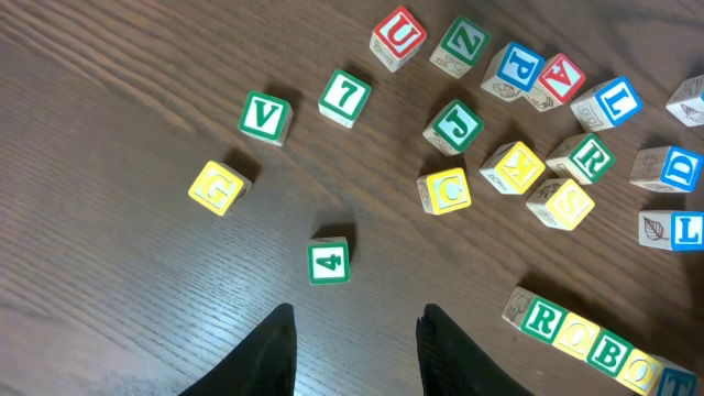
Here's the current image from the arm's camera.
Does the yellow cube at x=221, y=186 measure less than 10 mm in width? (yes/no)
no
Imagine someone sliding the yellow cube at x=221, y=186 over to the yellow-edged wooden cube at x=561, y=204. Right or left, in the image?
right
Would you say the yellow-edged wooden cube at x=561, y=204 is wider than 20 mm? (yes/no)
yes
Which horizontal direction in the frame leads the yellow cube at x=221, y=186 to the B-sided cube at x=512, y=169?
right
